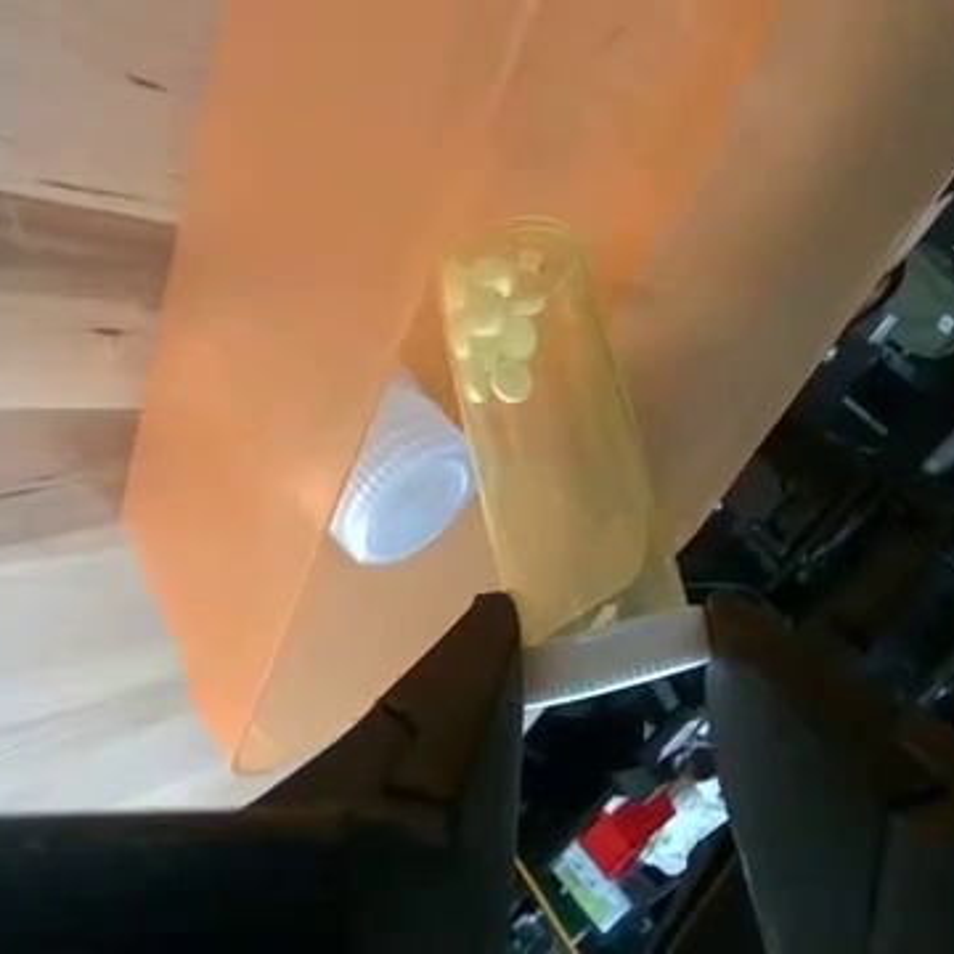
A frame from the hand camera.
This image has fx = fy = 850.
**Where in the image can you see the yellowish pill bottle?**
<549, 435>

